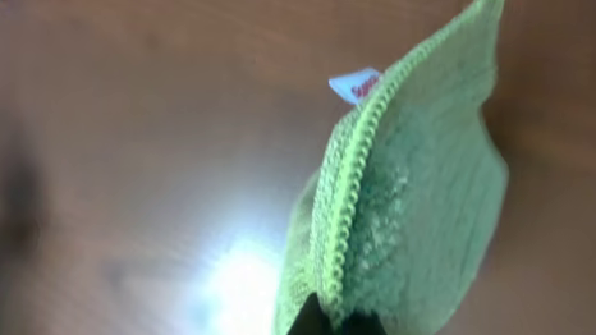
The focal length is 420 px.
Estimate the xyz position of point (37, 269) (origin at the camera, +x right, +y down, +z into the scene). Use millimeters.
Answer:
(-261, 103, 440)

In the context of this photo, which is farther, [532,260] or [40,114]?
[40,114]

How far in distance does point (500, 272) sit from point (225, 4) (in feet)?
1.04

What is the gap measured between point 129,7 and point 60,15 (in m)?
0.08

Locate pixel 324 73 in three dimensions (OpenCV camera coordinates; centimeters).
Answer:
(2.2, -7.7, 34.0)

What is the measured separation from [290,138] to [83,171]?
0.701ft

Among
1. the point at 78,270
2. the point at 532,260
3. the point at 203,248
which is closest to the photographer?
the point at 532,260

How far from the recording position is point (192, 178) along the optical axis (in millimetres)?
381

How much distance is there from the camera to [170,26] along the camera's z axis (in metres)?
0.38

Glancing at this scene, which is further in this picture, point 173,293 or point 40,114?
point 40,114

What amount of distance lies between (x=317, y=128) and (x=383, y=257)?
0.26 meters

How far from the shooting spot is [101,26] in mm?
407

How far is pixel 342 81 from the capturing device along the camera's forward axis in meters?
0.34

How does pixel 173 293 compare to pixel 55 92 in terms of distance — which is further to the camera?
pixel 55 92

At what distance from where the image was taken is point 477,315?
307 mm

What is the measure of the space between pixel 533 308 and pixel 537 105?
15.2cm

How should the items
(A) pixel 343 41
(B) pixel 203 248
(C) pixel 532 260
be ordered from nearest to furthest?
(C) pixel 532 260 < (A) pixel 343 41 < (B) pixel 203 248

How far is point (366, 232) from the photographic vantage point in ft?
0.29

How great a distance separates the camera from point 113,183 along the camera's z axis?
0.41 metres

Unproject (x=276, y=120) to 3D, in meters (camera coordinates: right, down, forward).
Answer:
(-0.017, -0.039, 0.355)

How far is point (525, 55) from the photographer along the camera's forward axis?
29.2 centimetres

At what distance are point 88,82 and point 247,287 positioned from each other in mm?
247

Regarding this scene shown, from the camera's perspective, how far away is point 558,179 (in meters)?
0.29
